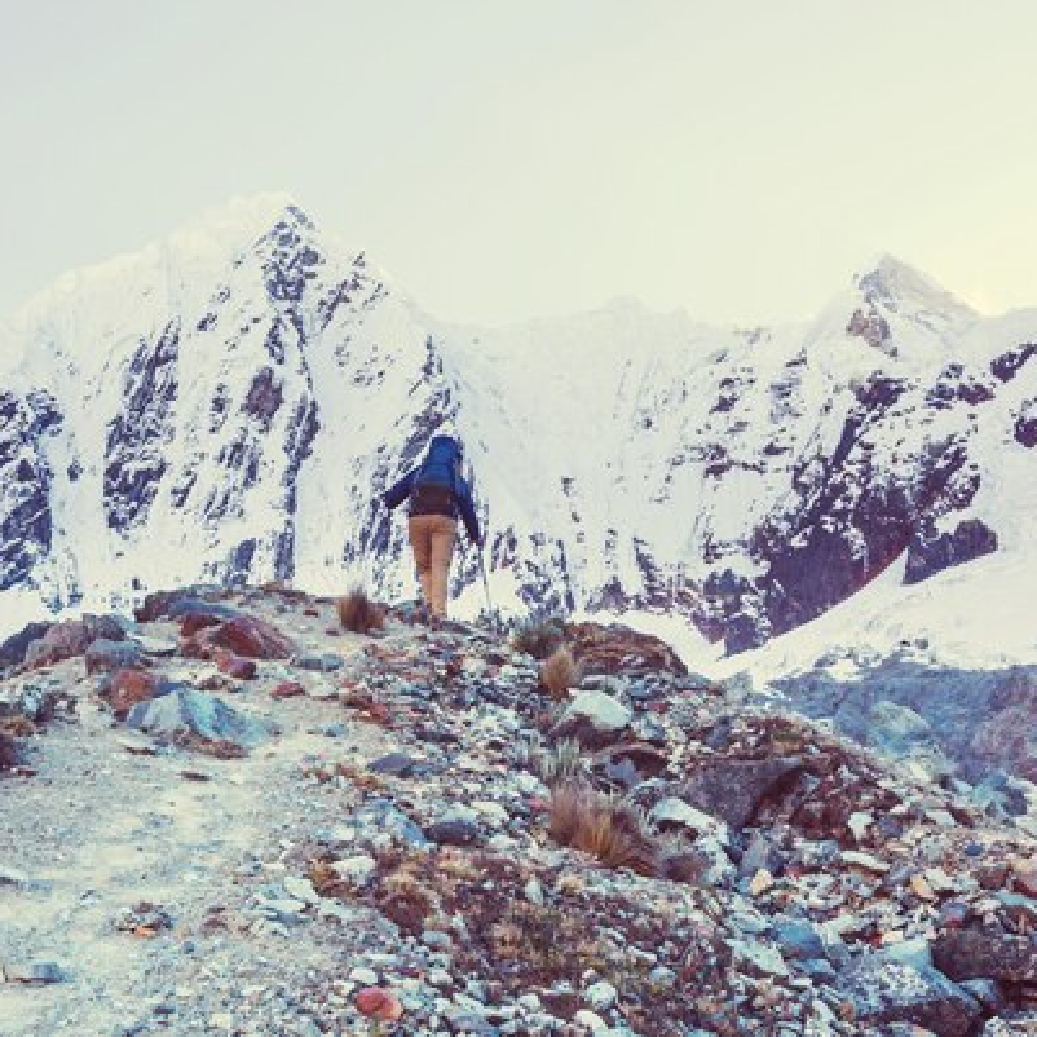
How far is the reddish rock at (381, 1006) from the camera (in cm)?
644.5
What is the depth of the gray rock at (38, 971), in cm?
645.3
